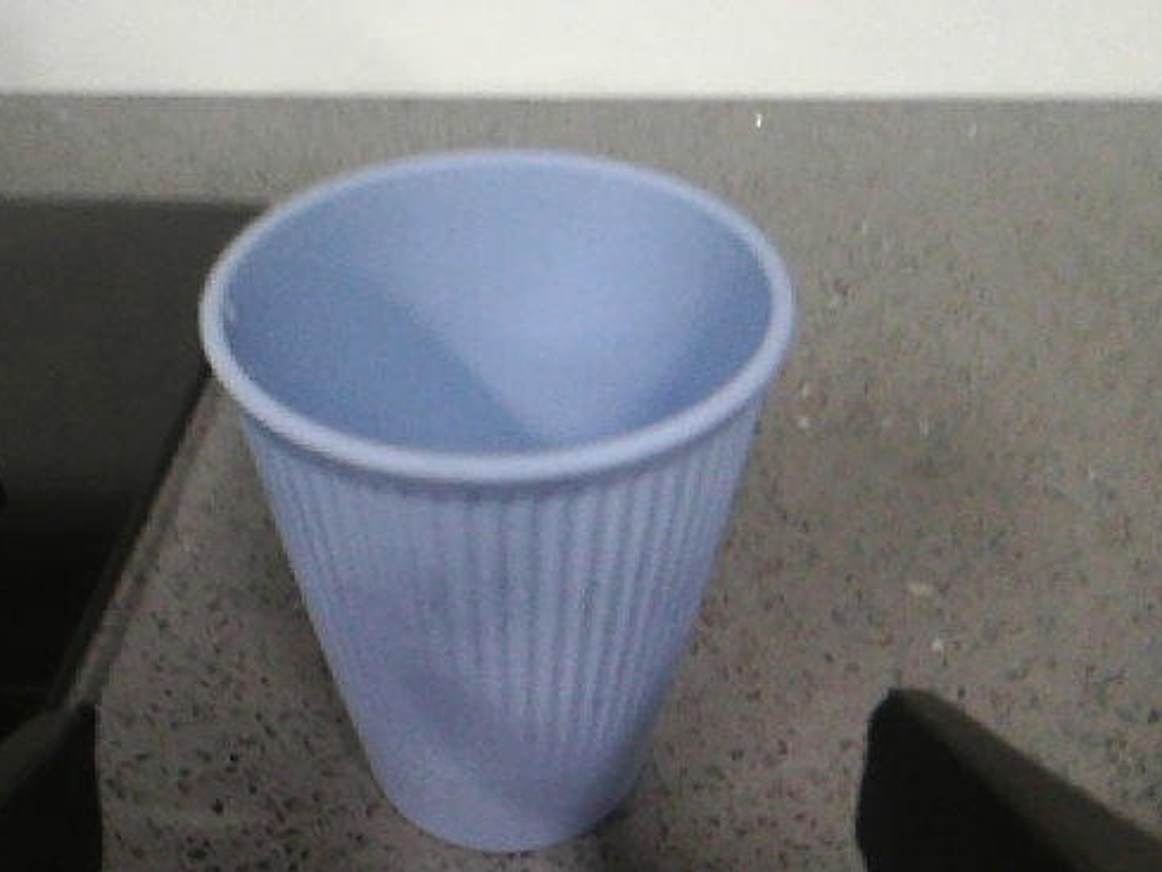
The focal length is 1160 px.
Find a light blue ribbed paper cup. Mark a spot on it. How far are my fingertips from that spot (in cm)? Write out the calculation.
Where the fingertips would meet: pixel (498, 785), depth ~ 11.7 cm
Light blue ribbed paper cup: pixel (495, 362), depth ~ 21.6 cm
Forward = object depth - fingertip depth = 21.6 - 11.7 = 9.9 cm
Right of the fingertips ~ 0.0 cm
Down from the fingertips ~ -5.2 cm
Total distance = sqrt(forward**2 + right**2 + down**2) = sqrt(9.9**2 + 0.0**2 + (-5.2)**2) = 11.2 cm
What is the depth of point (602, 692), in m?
0.181
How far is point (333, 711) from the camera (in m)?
0.243
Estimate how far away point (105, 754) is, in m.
0.235
